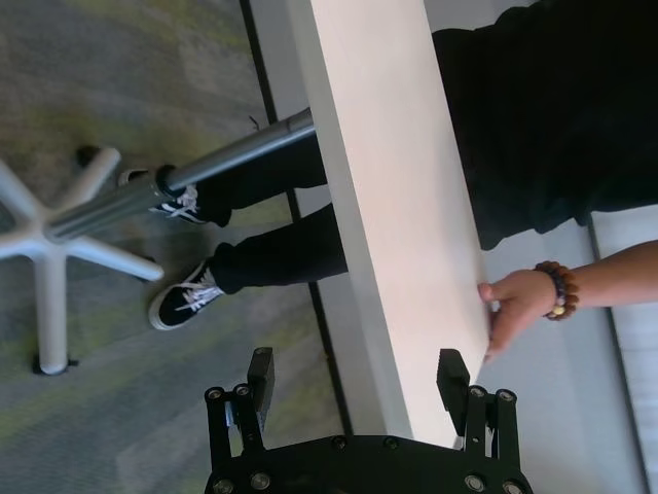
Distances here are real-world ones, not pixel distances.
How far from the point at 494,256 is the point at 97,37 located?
4.242 feet

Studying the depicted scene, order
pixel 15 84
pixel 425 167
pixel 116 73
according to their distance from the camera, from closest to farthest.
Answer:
pixel 425 167, pixel 15 84, pixel 116 73

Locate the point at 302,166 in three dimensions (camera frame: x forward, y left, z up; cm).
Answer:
(87.7, 5.7, 17.9)

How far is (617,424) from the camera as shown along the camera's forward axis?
4.037ft

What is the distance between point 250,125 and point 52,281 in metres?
0.959

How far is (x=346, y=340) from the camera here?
1632 mm

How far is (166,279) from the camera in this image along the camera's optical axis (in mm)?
1068

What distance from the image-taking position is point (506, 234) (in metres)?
0.741

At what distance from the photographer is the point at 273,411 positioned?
1.335 m

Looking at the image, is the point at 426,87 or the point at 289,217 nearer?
the point at 426,87

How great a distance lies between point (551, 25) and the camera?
56.2cm

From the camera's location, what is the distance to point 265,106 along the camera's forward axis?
161.8 cm

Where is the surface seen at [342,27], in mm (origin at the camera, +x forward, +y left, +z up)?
(272, -9, 150)

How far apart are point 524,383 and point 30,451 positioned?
135.0cm

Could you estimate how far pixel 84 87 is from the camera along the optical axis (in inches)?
37.83

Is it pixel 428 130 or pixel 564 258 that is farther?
pixel 564 258

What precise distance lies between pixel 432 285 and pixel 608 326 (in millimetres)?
1163

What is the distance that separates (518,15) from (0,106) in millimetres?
966

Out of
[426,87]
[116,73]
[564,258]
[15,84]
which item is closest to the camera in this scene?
[426,87]

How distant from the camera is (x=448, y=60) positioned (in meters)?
0.659

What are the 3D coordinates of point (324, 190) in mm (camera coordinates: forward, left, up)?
(1588, 18, 227)

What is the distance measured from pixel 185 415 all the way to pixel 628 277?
1.002 meters

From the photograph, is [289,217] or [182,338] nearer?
[182,338]
